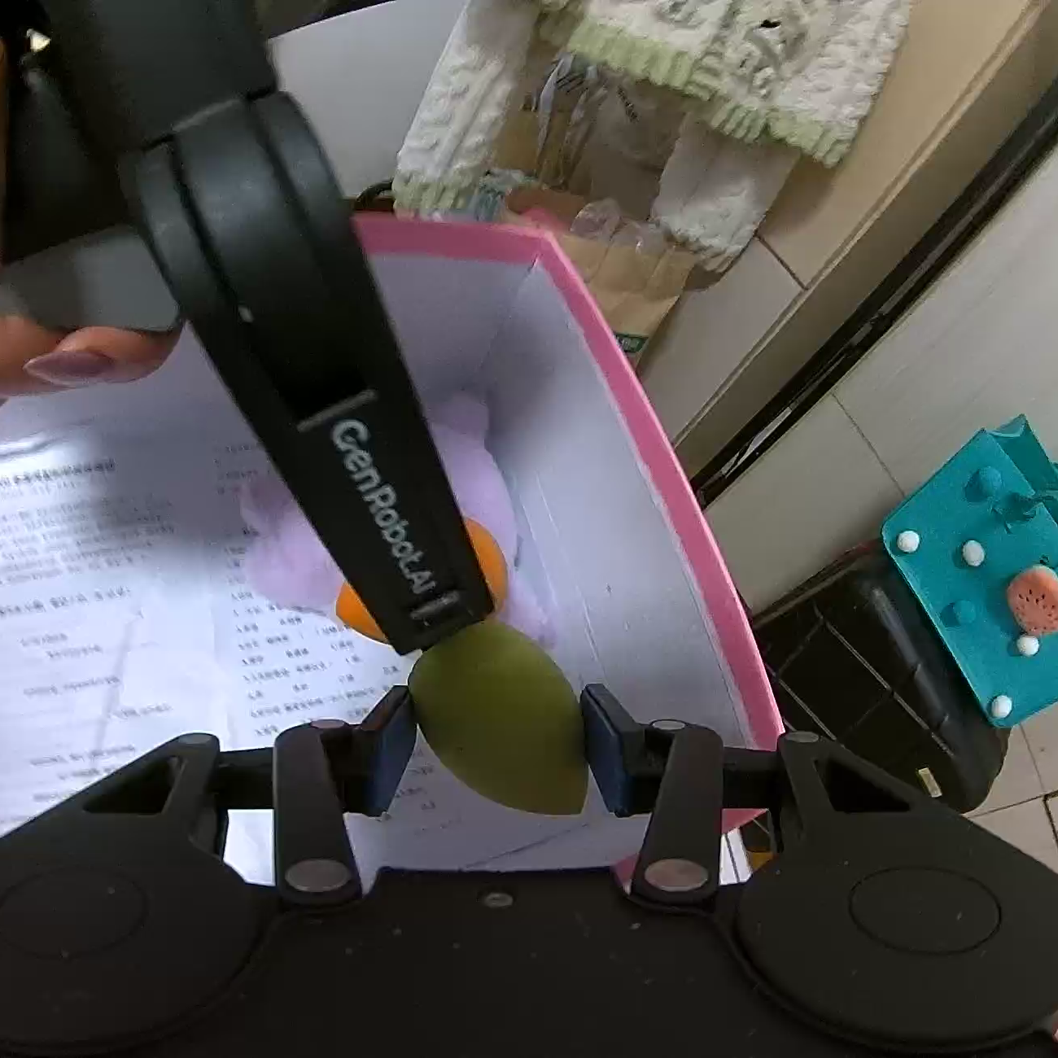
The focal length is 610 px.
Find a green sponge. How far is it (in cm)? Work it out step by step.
Position in the image: (498, 710)
Edge pixels: (442, 762), (573, 693)
Size in pixels = sqrt((573 - 442)^2 + (762 - 693)^2) = 148 px
Physical size ≈ 3.4 cm
Distance = focal length * physical size / size in pixels = 610 * 3.4 / 148 = 14.0 cm
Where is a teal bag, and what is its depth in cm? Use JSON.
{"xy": [1004, 560], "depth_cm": 45.8}
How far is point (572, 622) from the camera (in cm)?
22.3
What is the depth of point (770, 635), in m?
0.713
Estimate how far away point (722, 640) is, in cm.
15.8
